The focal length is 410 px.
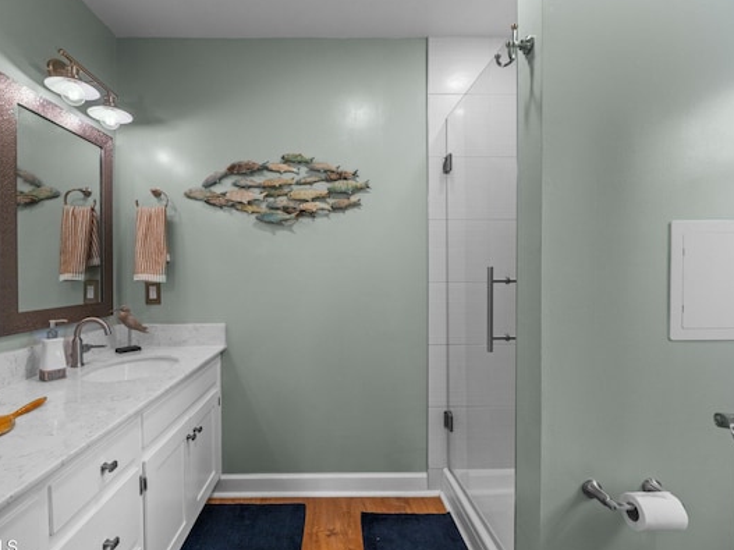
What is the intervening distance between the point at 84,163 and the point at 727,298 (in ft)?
8.18

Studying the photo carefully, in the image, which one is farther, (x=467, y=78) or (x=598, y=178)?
(x=467, y=78)

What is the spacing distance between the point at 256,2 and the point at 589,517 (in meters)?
2.42

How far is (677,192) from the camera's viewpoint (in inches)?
45.8

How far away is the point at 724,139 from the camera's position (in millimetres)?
1176

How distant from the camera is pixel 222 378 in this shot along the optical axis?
2.23 metres

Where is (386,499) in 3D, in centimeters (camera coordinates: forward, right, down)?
(226, 10, 123)

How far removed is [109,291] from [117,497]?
122cm

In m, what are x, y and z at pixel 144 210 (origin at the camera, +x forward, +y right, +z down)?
(2.09, -1.18, -0.34)

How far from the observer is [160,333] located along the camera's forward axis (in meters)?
2.17

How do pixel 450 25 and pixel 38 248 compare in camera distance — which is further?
pixel 450 25

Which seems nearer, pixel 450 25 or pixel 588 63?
pixel 588 63

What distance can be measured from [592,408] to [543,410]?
0.13 m

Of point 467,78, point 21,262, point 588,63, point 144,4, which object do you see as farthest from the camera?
point 467,78

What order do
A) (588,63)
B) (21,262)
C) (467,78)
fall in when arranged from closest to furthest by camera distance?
(588,63)
(21,262)
(467,78)

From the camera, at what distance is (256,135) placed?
2.24m

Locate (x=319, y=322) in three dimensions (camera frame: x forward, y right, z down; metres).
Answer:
(2.28, -0.27, 0.27)

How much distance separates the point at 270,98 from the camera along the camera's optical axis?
2.25m

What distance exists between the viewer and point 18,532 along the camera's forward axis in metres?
0.78

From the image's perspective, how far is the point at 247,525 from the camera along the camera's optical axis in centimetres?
197

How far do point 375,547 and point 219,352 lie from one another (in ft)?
3.91

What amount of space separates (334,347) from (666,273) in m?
1.55

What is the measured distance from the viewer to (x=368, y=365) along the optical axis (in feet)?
7.57
